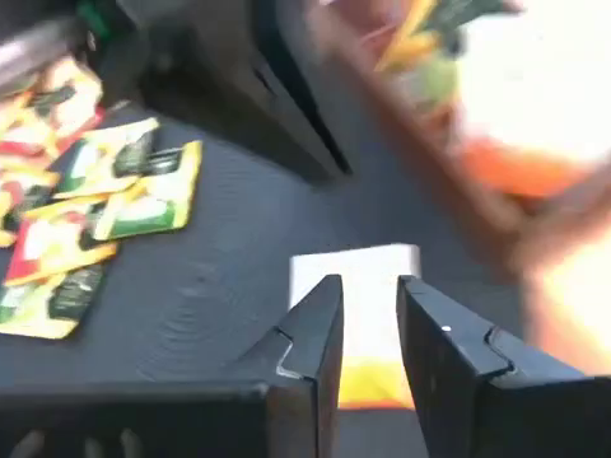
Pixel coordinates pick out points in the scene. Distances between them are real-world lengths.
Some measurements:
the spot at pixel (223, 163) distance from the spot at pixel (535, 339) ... 227 mm.
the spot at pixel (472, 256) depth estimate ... 219 mm.
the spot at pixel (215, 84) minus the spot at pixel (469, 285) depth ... -88 mm.
